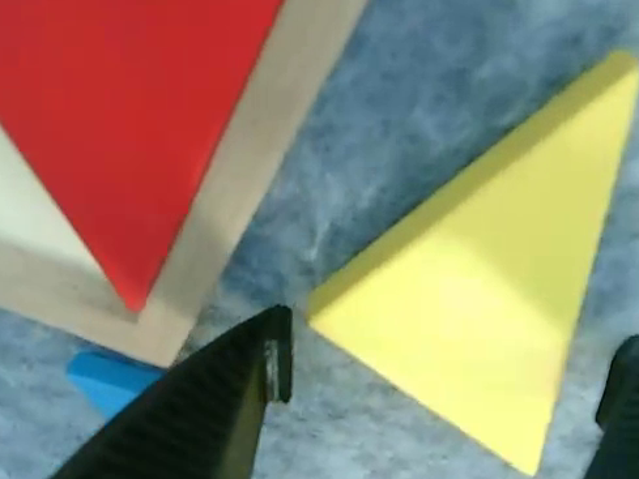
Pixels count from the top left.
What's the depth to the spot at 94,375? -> Around 12.9 cm.
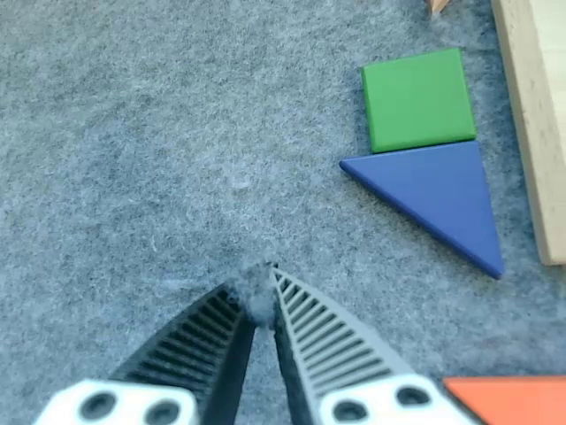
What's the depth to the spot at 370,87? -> Around 14.5 cm.
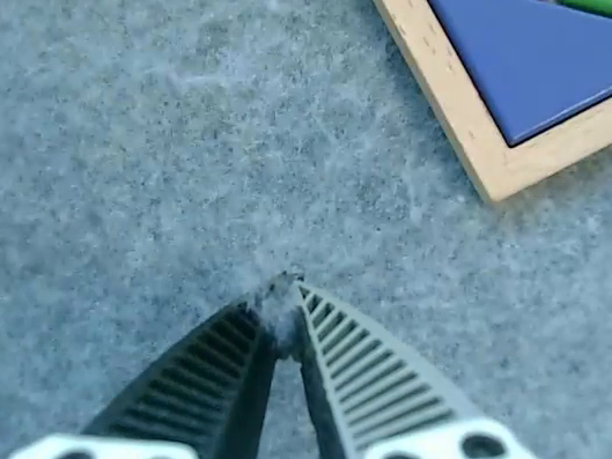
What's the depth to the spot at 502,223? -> Around 12.7 cm.
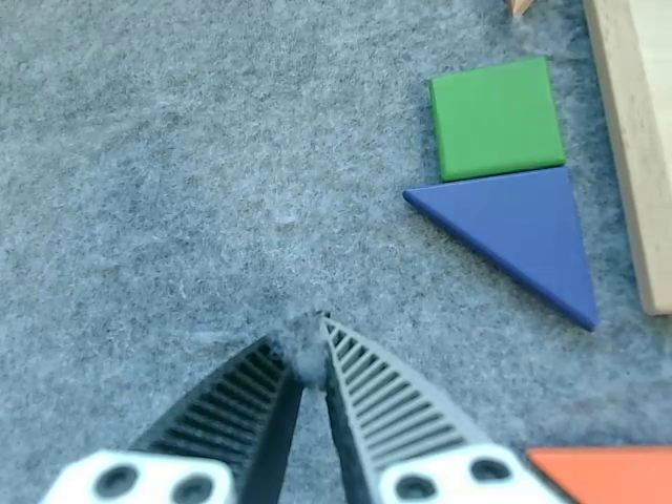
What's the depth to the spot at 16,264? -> Around 18.6 cm.
